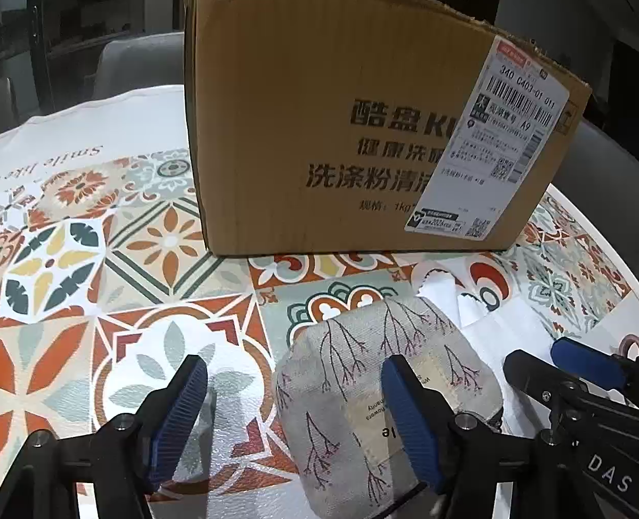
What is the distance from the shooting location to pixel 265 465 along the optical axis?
0.336ft

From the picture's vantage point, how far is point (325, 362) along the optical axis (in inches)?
4.54

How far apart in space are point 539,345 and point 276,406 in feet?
0.553

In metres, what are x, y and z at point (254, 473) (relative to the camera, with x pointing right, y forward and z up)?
(-0.024, 0.099, -0.082)

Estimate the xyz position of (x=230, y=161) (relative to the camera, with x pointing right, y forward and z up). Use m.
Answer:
(-0.039, 0.131, 0.044)

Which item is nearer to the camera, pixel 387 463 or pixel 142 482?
pixel 142 482

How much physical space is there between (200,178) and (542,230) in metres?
0.325

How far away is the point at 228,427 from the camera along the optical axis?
11.1 cm

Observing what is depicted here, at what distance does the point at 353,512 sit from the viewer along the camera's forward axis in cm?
8.5

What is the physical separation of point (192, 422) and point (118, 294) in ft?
0.311

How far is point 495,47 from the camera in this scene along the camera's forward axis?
10.5 centimetres

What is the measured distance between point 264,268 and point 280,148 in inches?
2.81

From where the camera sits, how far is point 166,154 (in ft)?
0.864

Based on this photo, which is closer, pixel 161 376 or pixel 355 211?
pixel 161 376

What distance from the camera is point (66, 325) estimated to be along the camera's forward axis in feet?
0.411

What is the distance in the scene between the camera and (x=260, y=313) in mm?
155

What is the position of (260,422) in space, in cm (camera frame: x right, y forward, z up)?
(-2.3, 11.5, -6.7)

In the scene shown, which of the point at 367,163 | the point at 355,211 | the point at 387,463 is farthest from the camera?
the point at 355,211

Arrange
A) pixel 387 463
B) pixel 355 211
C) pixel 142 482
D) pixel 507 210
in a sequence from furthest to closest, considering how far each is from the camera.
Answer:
pixel 507 210, pixel 355 211, pixel 387 463, pixel 142 482

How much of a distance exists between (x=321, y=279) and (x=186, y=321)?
0.077 m

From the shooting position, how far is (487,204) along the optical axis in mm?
182

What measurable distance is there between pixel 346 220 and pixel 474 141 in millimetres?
83

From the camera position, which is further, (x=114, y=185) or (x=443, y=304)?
(x=114, y=185)
